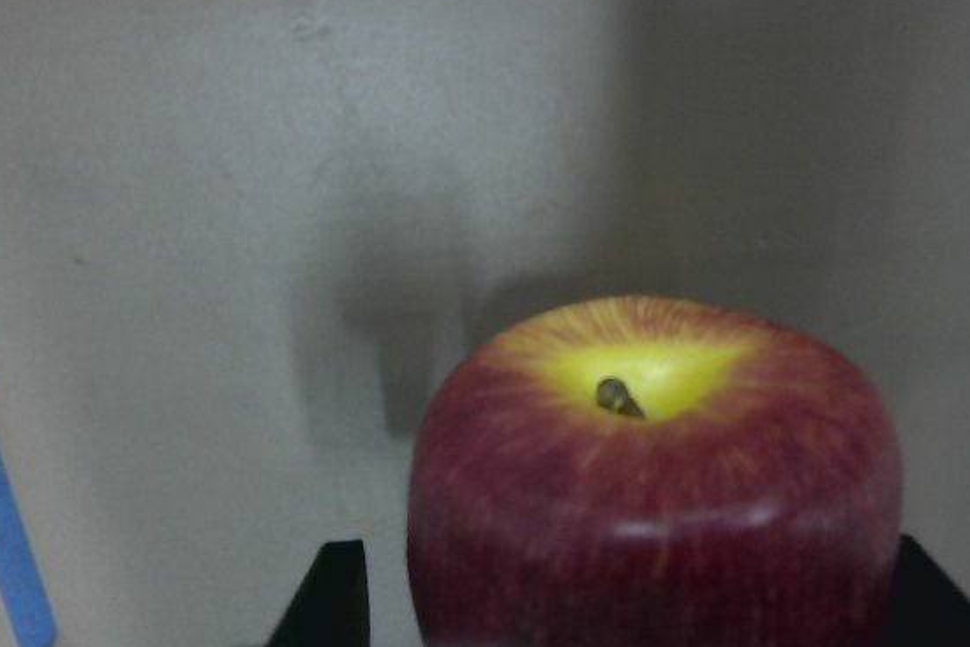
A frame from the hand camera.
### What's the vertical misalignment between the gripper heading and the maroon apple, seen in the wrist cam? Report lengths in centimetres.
Up by 3.6 centimetres

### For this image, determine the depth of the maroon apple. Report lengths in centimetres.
10.5 centimetres

